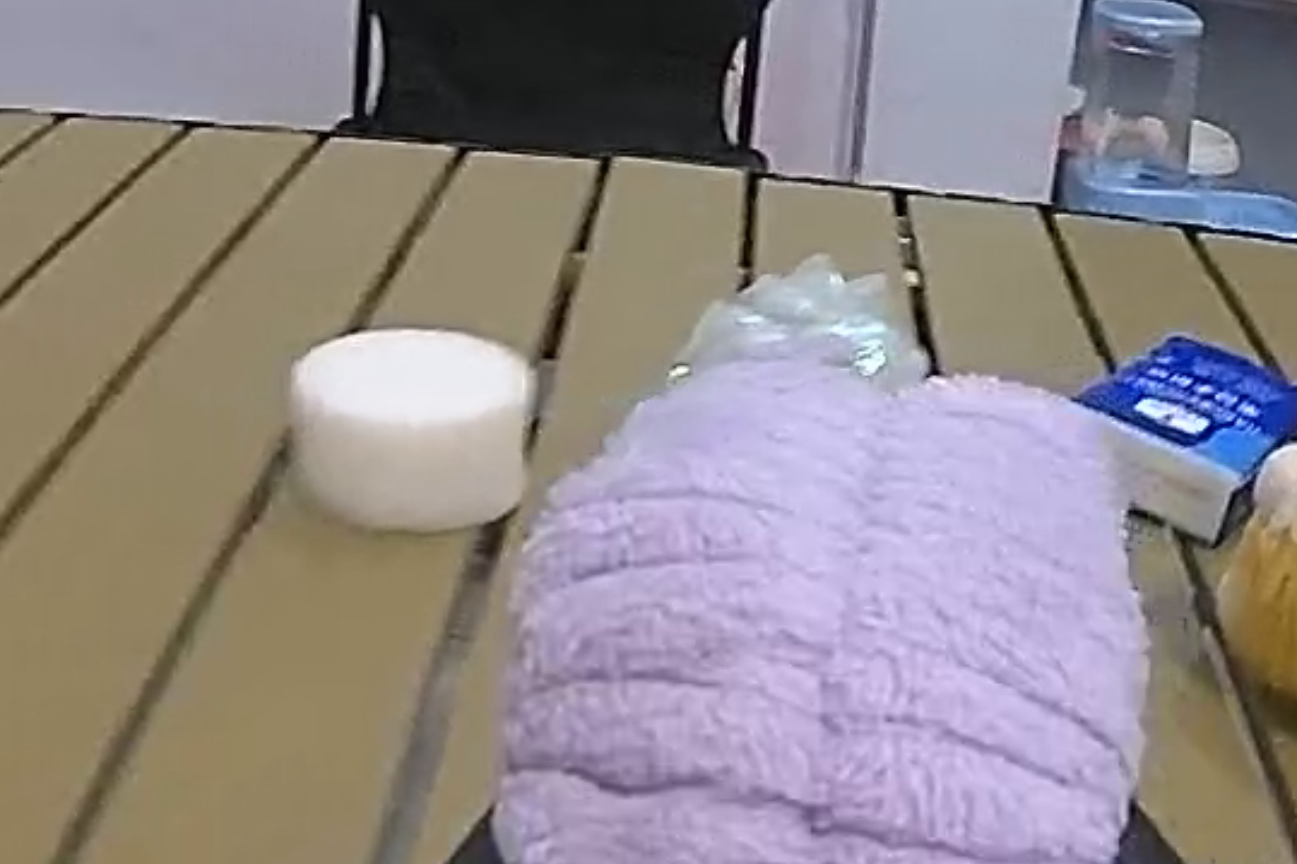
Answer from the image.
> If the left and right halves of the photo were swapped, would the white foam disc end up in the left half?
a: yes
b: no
b
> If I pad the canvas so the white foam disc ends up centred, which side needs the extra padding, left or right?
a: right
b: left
b
